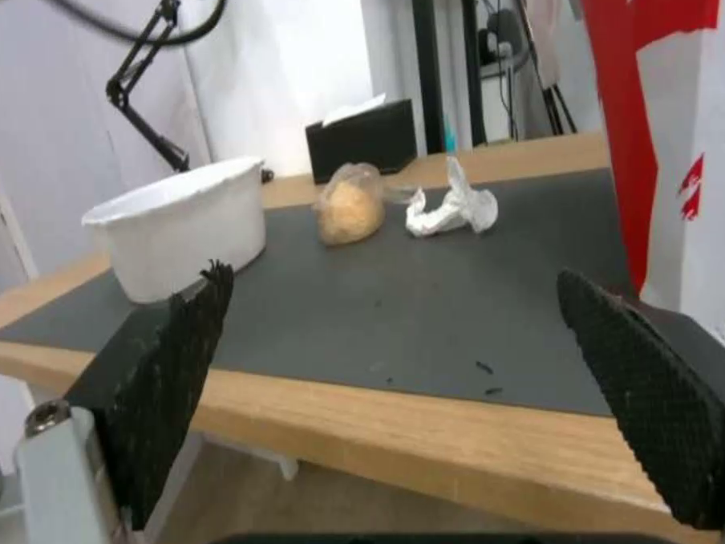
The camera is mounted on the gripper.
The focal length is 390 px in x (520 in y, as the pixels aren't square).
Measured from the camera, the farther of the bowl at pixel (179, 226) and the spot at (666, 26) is the bowl at pixel (179, 226).
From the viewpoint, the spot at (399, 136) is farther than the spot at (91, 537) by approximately 0.775 m.
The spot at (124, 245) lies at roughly 0.458 m from the camera.
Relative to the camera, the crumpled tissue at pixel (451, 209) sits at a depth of 0.447 m.
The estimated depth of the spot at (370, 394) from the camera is 0.273 m.
